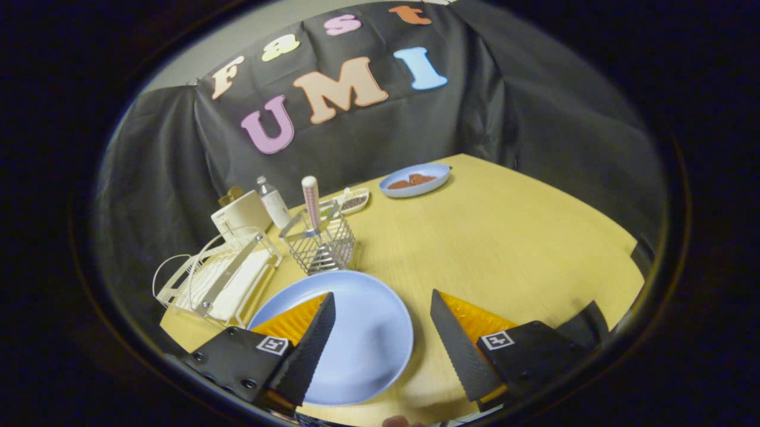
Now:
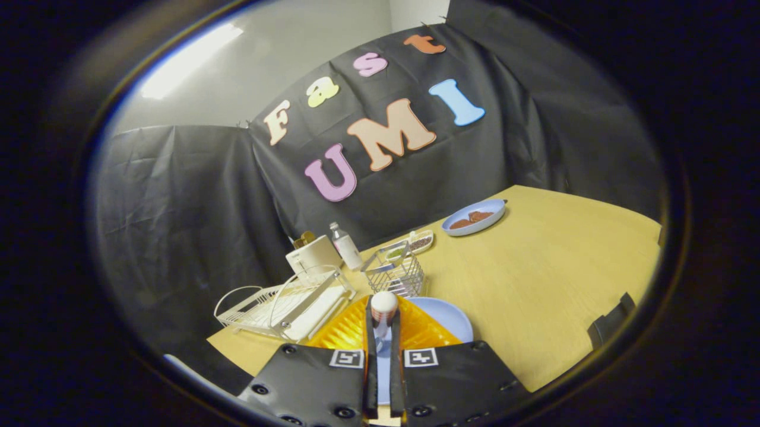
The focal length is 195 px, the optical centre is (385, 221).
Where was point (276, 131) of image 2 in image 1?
[221, 85]
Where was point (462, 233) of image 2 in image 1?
[400, 195]
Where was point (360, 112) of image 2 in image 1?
[312, 66]
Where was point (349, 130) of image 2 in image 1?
[296, 82]
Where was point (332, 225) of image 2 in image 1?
[260, 179]
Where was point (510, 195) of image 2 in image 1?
[456, 163]
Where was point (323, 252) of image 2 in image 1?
[250, 211]
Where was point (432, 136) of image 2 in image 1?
[384, 95]
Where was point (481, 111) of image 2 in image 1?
[443, 80]
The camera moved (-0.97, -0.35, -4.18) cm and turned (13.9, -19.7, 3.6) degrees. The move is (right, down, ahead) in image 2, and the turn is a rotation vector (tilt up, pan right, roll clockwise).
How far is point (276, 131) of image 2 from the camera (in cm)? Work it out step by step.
Match in image 1: (221, 85)
Lens distortion: too large to triangulate
Depth by eye ~ 108.1 cm
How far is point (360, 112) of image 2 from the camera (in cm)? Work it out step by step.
Match in image 1: (312, 66)
Lens distortion: too large to triangulate
Depth by eye ~ 88.9 cm
